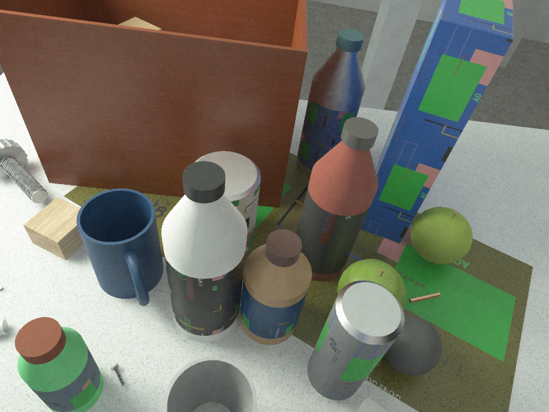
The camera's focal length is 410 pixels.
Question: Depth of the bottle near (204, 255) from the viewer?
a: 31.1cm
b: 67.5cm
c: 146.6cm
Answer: a

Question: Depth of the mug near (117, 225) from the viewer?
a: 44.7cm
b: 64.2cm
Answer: a

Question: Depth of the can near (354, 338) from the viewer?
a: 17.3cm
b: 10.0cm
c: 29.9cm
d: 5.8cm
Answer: c

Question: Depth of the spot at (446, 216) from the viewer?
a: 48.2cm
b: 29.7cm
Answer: a

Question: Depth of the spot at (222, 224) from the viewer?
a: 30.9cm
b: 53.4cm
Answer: a

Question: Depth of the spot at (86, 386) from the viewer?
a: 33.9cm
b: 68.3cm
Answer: a

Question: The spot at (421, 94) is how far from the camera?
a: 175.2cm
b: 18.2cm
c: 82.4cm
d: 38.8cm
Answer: d

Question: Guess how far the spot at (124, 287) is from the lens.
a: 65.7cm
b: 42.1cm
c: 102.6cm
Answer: b

